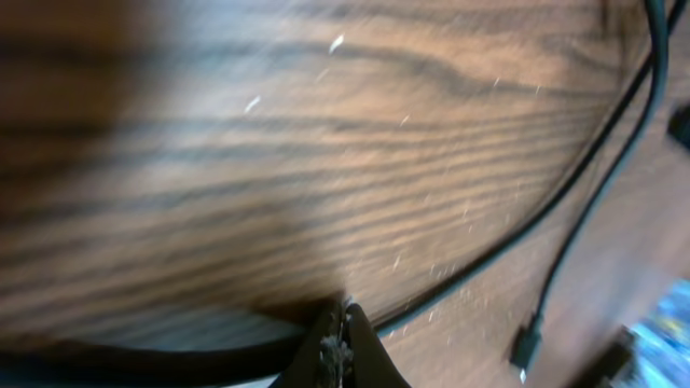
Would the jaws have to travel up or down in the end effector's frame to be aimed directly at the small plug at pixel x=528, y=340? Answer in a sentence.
It's down.
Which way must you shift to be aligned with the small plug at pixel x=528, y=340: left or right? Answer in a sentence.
Pretty sure it's right.
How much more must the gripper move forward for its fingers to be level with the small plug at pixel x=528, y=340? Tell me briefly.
About 8.2 centimetres.
